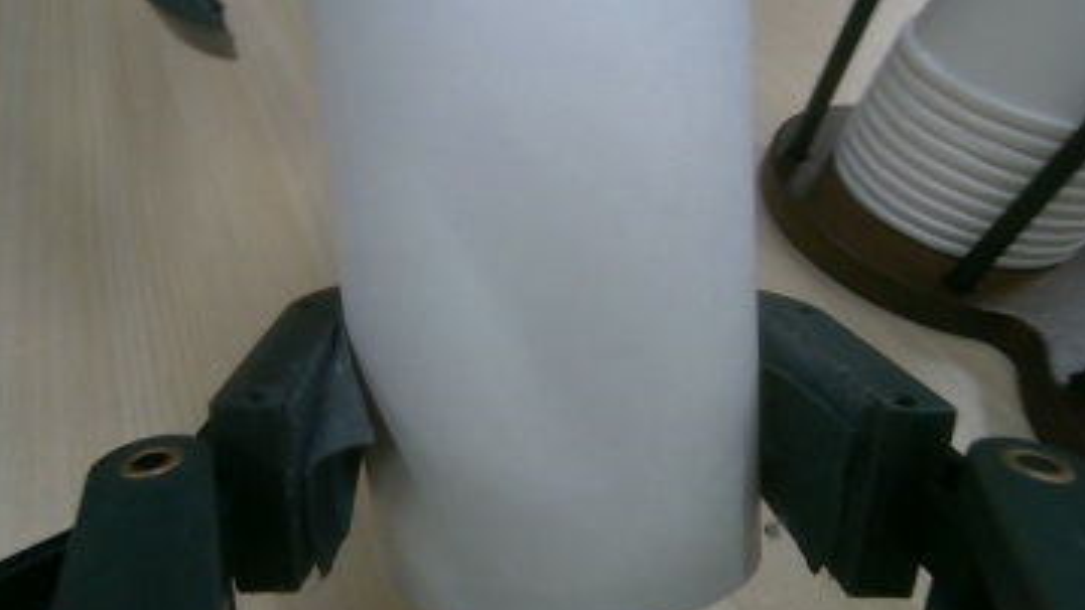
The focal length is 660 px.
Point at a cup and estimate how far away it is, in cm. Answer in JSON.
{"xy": [542, 270], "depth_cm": 6.1}
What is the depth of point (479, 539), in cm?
6.5
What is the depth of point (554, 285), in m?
0.061
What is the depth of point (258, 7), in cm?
28.1
